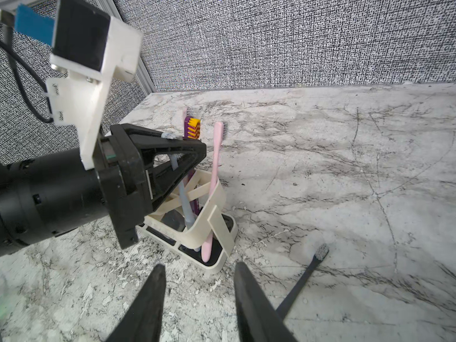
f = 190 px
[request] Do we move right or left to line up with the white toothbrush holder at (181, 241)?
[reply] left
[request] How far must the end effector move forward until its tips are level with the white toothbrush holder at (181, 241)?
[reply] ~9.1 cm
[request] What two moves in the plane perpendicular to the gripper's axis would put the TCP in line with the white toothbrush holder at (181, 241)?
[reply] left by 2.2 cm, down by 7.5 cm
